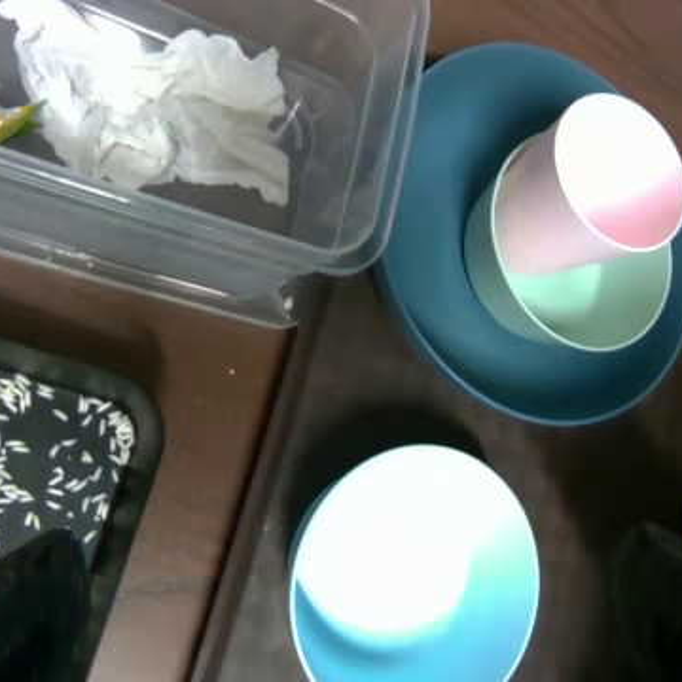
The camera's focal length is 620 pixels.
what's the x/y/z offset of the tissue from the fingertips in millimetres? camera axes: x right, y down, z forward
(-82, -132, 171)
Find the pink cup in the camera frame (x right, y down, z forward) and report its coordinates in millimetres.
(133, -68, 305)
